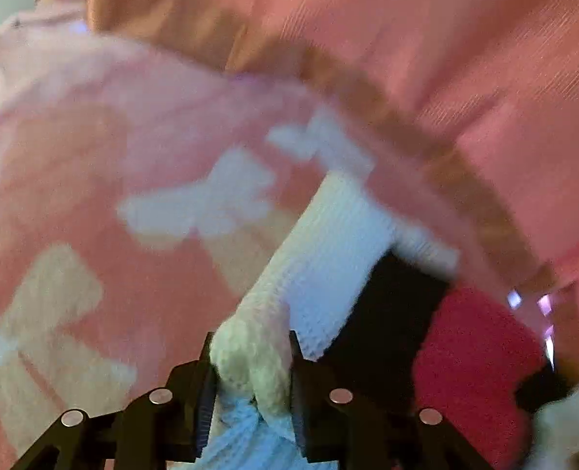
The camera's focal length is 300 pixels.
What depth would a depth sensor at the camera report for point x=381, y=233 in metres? Around 0.196 m.
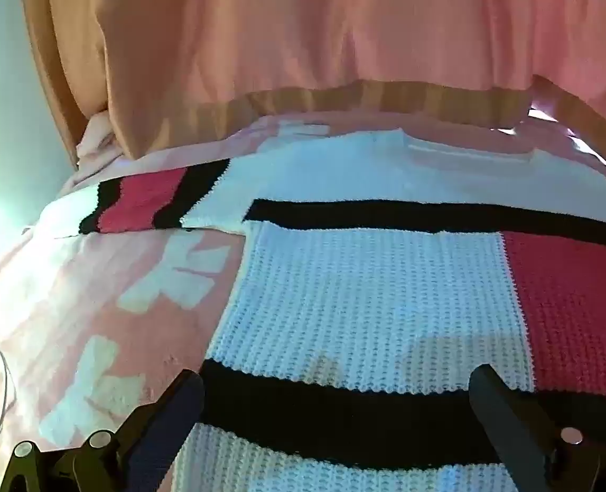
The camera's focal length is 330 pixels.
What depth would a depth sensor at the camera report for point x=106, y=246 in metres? Around 0.340 m.
